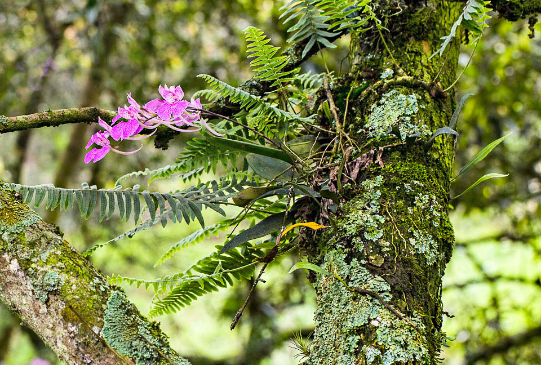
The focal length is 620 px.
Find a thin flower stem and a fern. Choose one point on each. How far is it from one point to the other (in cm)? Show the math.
Thin flower stem: pixel (236, 123), depth ≈ 70.8 cm
Fern: pixel (131, 199), depth ≈ 75.8 cm
Gap in the image plane ≈ 15.9 cm
Depth gap = 75.8 - 70.8 = 5.0 cm
Total distance = √(gap in the image plane² + depth gap²) = √(15.9² + 5.0²) = 16.7 cm
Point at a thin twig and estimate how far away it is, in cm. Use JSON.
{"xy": [375, 297], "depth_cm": 65.1}
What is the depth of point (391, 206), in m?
0.708
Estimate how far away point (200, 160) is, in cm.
81.8
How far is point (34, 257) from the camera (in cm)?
63.8
